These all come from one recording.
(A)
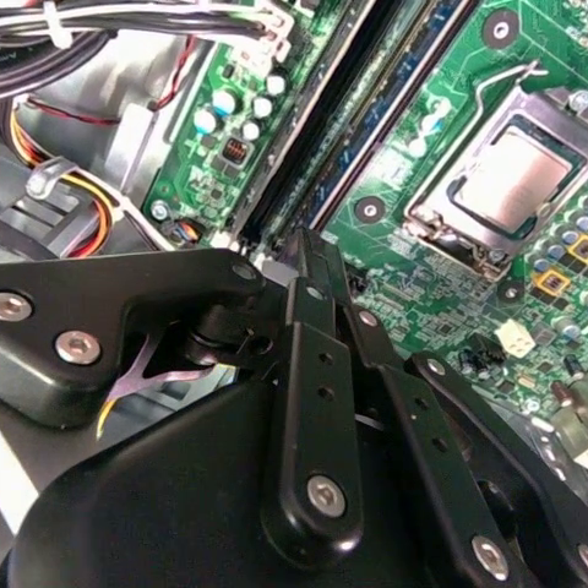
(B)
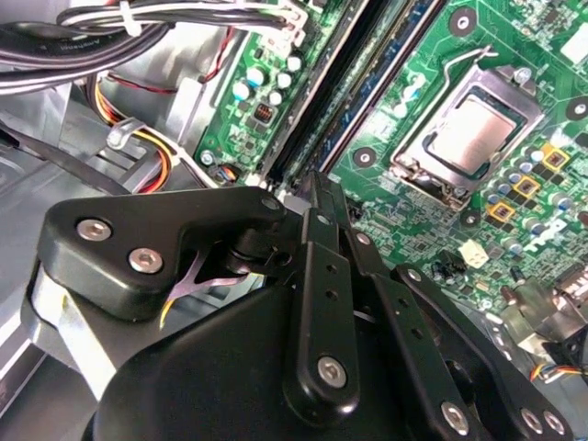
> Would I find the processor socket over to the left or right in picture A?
right
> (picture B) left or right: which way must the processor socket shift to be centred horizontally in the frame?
left
